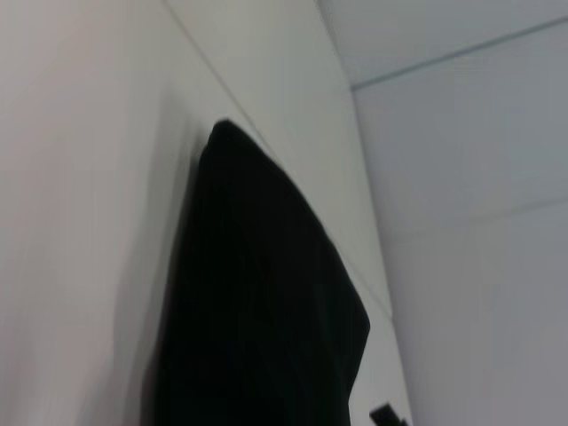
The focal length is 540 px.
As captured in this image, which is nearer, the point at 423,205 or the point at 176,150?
the point at 176,150

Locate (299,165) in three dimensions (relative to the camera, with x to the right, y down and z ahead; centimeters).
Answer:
(2.3, -5.4, 57.4)

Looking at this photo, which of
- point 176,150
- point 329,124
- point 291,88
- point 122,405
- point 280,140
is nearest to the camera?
point 122,405

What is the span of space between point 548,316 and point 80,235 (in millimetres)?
818

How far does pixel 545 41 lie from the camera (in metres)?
1.025

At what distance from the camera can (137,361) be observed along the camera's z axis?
0.223 metres

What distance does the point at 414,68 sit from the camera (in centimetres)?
111.0

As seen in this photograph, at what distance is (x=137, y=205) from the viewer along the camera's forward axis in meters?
0.253

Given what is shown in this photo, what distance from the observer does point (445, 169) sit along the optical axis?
1.002 metres

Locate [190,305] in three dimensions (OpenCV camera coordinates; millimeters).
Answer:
(-41, 42, 255)

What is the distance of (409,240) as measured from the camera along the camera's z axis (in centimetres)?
97.4

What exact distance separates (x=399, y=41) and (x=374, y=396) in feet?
2.329

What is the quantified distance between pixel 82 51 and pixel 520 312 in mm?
809

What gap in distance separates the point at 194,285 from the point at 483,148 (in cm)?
85.1

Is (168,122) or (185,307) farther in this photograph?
(168,122)

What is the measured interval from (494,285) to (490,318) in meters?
0.055

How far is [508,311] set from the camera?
0.868 m

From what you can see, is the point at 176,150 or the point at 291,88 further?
the point at 291,88

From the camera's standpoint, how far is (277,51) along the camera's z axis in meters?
0.607

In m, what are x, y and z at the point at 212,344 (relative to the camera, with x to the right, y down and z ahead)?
(-0.029, 0.057, 0.241)

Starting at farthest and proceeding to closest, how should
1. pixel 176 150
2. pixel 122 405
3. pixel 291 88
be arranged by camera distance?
pixel 291 88 > pixel 176 150 > pixel 122 405

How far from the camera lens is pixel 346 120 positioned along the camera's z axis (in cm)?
98.5

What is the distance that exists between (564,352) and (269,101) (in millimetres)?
615
